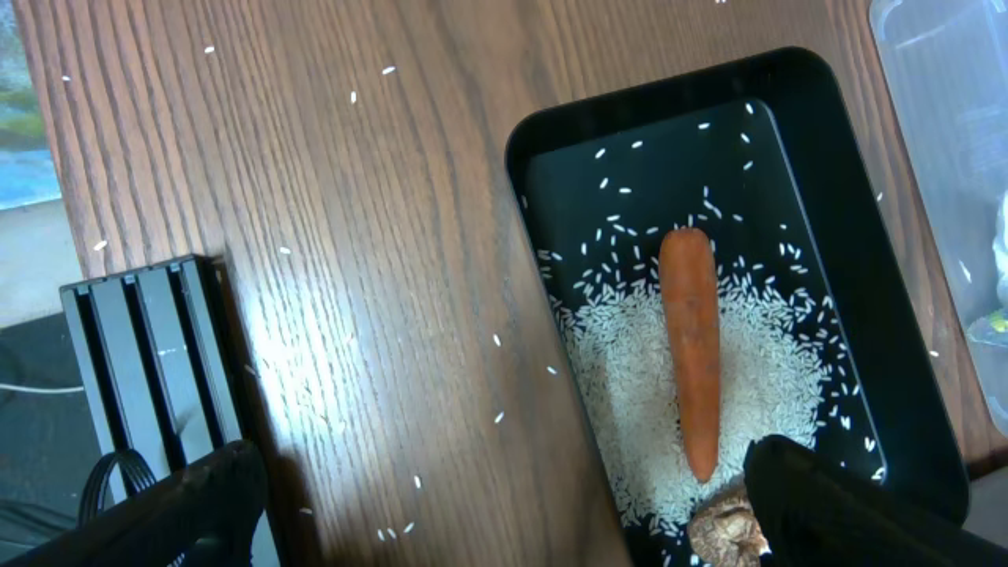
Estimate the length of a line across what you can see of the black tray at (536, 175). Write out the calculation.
Actual span: about 18.0 cm
Edge pixels: (572, 372), (896, 267)
Apparent span = sqrt((896 - 572)^2 + (372 - 267)^2) = 341 px
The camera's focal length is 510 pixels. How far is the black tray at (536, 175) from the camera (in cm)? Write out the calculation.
Depth = focal length * actual span / apparent span = 510 * 18.0 / 341 = 26.9 cm
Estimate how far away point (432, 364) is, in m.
0.267
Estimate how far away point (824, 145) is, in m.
0.279
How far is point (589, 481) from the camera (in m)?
0.276
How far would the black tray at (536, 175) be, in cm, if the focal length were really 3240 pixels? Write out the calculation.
Depth = focal length * actual span / apparent span = 3240 * 18.0 / 341 = 171.0 cm
